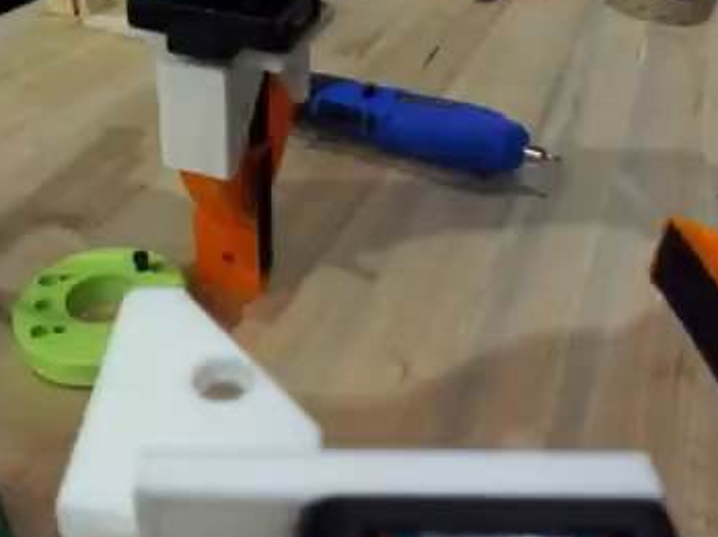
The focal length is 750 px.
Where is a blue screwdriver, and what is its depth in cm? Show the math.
Pixel: (451, 134)
Edge pixels: (422, 160), (437, 98)
Span in pixels = √((437 − 422)² + (160 − 98)²) = 64 px
Actual span ≈ 4.4 cm
Distance = focal length × actual span / span in pixels = 750 × 4.4 / 64 = 51.6 cm
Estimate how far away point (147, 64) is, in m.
0.667
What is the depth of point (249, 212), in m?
0.388
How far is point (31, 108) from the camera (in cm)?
59.7
